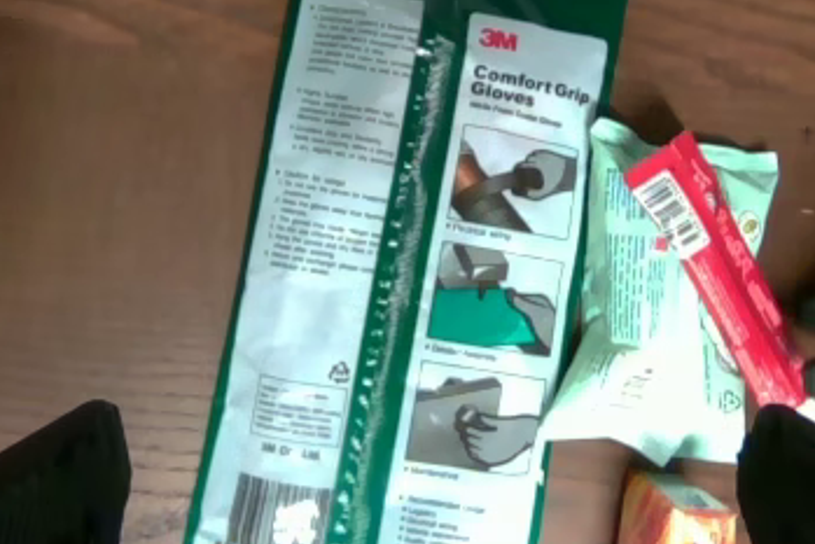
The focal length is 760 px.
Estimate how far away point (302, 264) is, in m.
0.29
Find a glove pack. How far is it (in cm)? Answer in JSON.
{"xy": [423, 225], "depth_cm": 29.6}
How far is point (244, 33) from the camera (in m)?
0.31
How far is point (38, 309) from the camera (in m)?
0.29
